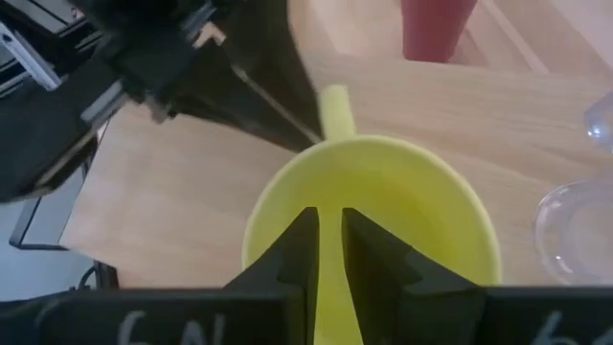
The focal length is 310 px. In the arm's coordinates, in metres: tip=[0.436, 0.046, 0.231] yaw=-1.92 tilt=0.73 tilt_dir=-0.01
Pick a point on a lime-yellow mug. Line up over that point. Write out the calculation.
Lime-yellow mug: pixel (374, 173)
Going straight down, the gripper lands at: (366, 246)
Offset right in the image ≈ 0.013 m
Offset up in the image ≈ 0.022 m
Image right, in the arm's axes = (cos(yaw), sin(yaw)) = (cos(-1.92), sin(-1.92)) = (-0.342, -0.940)
Image up, in the arm's axes = (-sin(yaw), cos(yaw)) = (0.940, -0.342)
Move = offset right × image right + offset up × image up = 0.013 × (-0.342, -0.940) + 0.022 × (0.940, -0.342) = (0.016, -0.020) m
New position = tip + move = (0.436, 0.046) + (0.016, -0.020) = (0.452, 0.026) m
Distance to move = √(0.016² + (-0.020)²) = 0.026 m
Already lined up (within 0.02 m)? 0.026 ≥ 0.02, so no
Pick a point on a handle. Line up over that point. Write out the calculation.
Handle: pixel (335, 115)
Going straight down, the gripper lands at: (366, 246)
Offset right in the image ≈ -0.001 m
Offset up in the image ≈ 0.049 m
Image right, in the arm's axes = (cos(yaw), sin(yaw)) = (cos(-1.92), sin(-1.92)) = (-0.342, -0.940)
Image up, in the arm's axes = (-sin(yaw), cos(yaw)) = (0.940, -0.342)
Move = offset right × image right + offset up × image up = -0.001 × (-0.342, -0.940) + 0.049 × (0.940, -0.342) = (0.046, -0.016) m
New position = tip + move = (0.436, 0.046) + (0.046, -0.016) = (0.482, 0.030) m
Distance to move = √(0.046² + (-0.016)²) = 0.049 m
Already lined up (within 0.02 m)? 0.049 ≥ 0.02, so no
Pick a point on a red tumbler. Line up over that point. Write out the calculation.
Red tumbler: pixel (435, 18)
Going straight down, the gripper lands at: (366, 246)
Offset right in the image ≈ 0.071 m
Offset up in the image ≈ 0.211 m
Image right, in the arm's axes = (cos(yaw), sin(yaw)) = (cos(-1.92), sin(-1.92)) = (-0.342, -0.940)
Image up, in the arm's axes = (-sin(yaw), cos(yaw)) = (0.940, -0.342)
Move = offset right × image right + offset up × image up = 0.071 × (-0.342, -0.940) + 0.211 × (0.940, -0.342) = (0.174, -0.139) m
New position = tip + move = (0.436, 0.046) + (0.174, -0.139) = (0.610, -0.093) m
Distance to move = √(0.174² + (-0.139)²) = 0.223 m
Already lined up (within 0.02 m)? 0.223 ≥ 0.02, so no
